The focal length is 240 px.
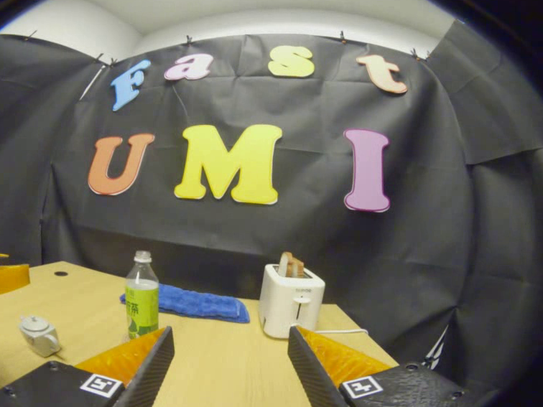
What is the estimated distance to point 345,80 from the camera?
777mm

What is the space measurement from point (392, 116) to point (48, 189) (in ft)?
5.408

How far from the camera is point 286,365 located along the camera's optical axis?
1.104 ft

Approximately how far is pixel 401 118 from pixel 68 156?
1551 mm

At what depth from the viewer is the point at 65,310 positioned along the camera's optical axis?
325 mm

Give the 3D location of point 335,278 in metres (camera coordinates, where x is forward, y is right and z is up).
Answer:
(0.676, 0.209, -0.260)

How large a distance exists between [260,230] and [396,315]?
1.888 feet

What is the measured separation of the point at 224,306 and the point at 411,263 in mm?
605

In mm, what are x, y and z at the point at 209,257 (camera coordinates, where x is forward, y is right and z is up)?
(709, -200, -198)

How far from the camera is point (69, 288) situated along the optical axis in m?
0.453

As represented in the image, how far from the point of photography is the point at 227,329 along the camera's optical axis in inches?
18.64

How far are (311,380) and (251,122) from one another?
2.700 ft

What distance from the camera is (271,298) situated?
47.7cm

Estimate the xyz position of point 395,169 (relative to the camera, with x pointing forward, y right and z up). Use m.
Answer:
(0.672, 0.410, 0.138)

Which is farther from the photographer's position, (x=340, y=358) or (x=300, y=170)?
(x=300, y=170)

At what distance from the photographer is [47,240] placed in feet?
2.466

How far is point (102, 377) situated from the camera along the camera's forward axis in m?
0.047

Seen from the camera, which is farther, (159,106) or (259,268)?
(159,106)

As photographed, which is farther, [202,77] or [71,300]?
[202,77]

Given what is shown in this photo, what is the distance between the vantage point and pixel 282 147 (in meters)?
0.742

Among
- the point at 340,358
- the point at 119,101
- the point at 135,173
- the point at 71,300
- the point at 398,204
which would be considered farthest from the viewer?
the point at 119,101

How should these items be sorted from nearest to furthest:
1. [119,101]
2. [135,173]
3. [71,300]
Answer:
[71,300] → [135,173] → [119,101]

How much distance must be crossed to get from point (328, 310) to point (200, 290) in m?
0.439
